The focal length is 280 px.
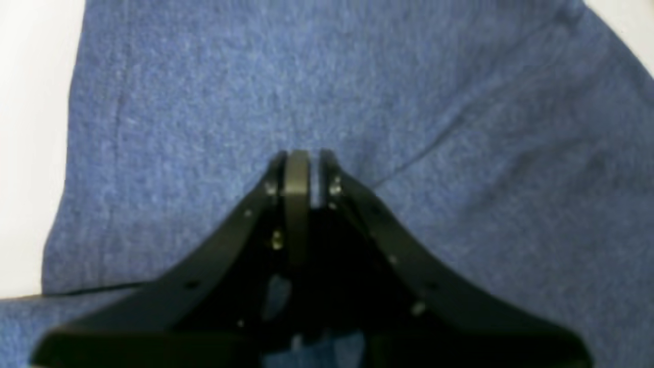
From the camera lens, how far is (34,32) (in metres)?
0.137

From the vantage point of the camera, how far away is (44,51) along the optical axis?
0.449ft

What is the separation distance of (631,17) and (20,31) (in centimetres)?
32.1

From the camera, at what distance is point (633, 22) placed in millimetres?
148

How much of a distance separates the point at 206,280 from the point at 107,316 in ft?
0.055

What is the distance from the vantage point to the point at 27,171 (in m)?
0.128

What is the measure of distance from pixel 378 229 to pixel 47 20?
0.194 metres

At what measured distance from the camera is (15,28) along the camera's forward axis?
0.136 m

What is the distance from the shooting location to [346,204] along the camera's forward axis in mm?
88

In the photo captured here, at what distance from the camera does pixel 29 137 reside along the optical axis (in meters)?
0.131

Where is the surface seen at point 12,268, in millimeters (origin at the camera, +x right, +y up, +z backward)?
(-140, -37, -122)

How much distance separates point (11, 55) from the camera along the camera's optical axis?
13.4 centimetres

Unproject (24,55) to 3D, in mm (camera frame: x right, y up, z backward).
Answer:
(-150, 64, -135)

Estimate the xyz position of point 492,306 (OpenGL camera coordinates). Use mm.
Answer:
(31, -23, -53)

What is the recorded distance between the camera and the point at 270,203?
0.088 m
